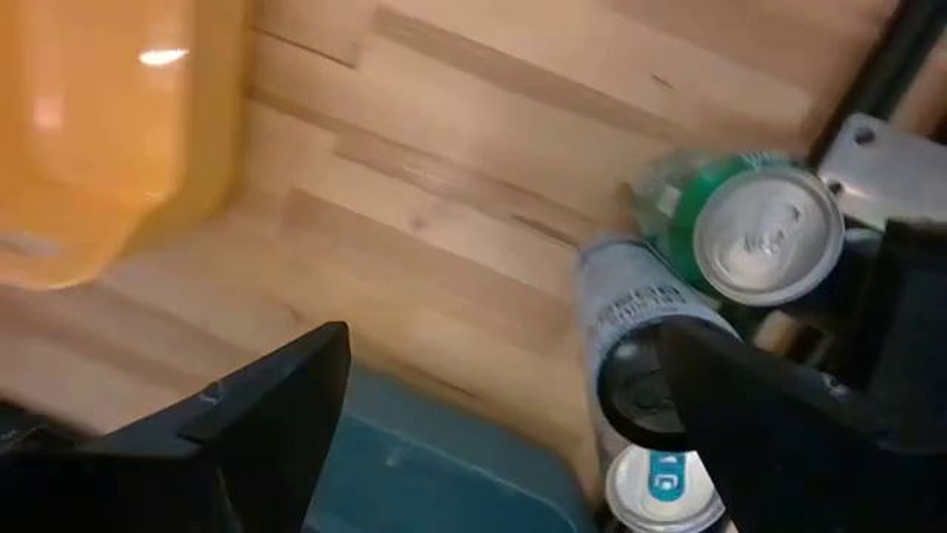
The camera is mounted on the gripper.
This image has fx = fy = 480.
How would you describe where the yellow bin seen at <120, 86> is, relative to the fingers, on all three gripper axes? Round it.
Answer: left: 25cm, then up: 5cm, then forward: 25cm
